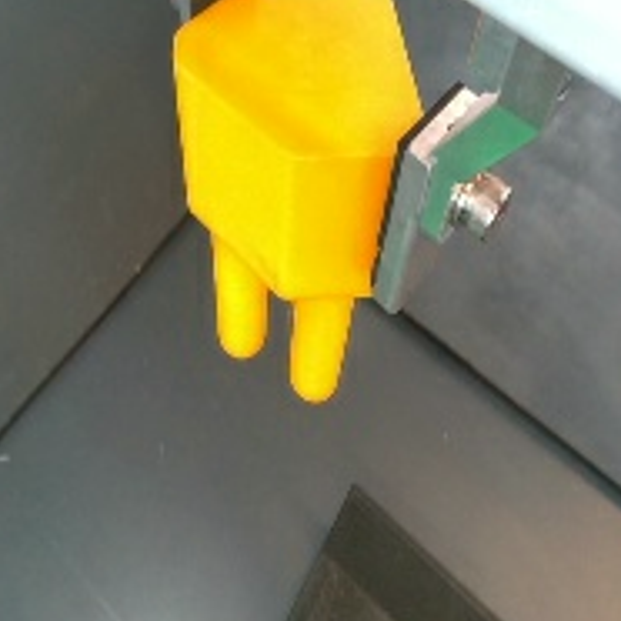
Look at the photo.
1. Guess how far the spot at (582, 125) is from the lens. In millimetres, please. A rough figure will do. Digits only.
361
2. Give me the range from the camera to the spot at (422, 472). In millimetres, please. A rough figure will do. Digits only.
373
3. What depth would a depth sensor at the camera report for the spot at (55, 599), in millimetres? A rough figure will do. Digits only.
314
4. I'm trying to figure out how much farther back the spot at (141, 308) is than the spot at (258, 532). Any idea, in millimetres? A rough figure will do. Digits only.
54
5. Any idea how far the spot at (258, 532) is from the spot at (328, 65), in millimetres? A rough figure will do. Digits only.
263
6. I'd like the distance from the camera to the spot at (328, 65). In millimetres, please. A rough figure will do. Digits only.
137
